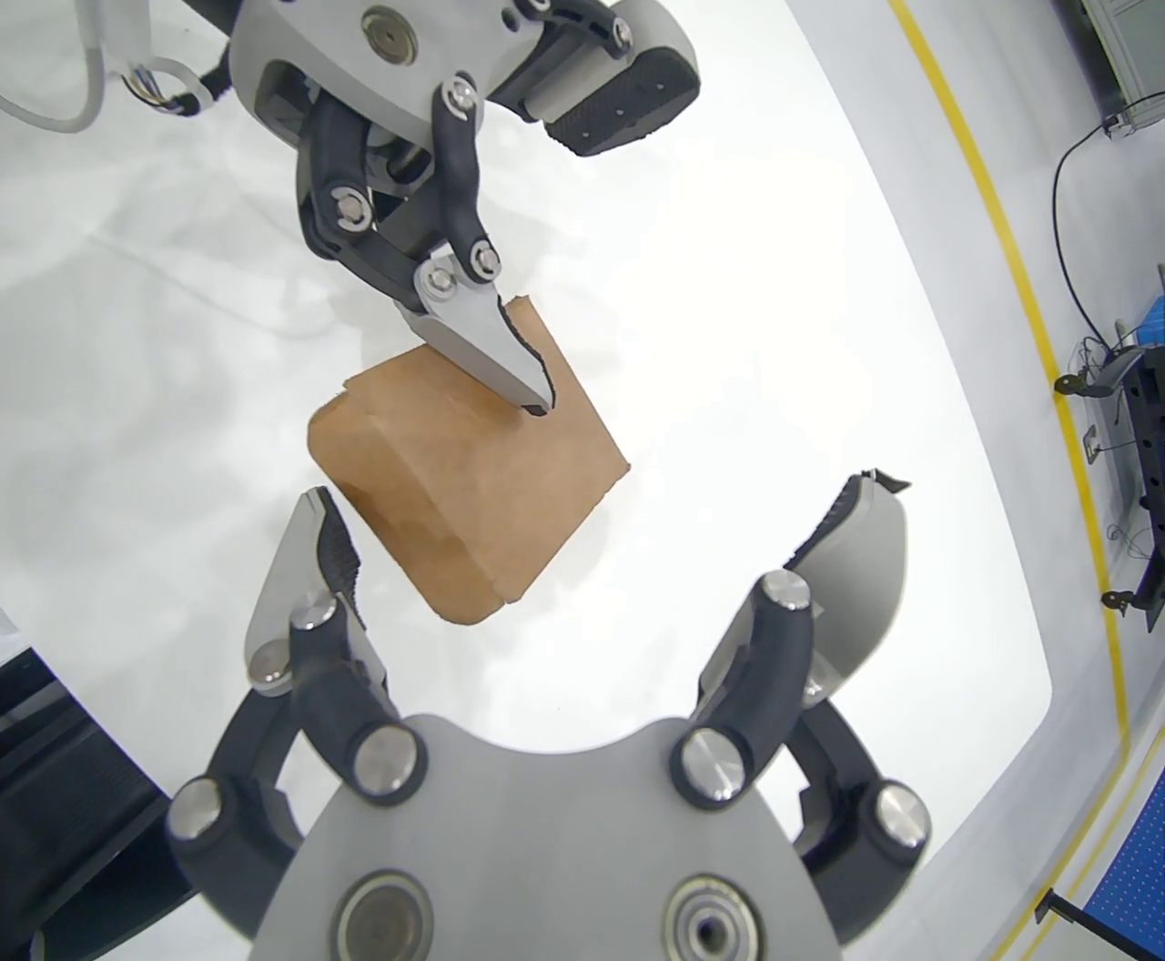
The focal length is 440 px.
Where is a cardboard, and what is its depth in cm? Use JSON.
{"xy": [471, 489], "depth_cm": 13.4}
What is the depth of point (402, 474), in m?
0.12
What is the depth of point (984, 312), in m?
1.26
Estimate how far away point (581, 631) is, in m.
0.27
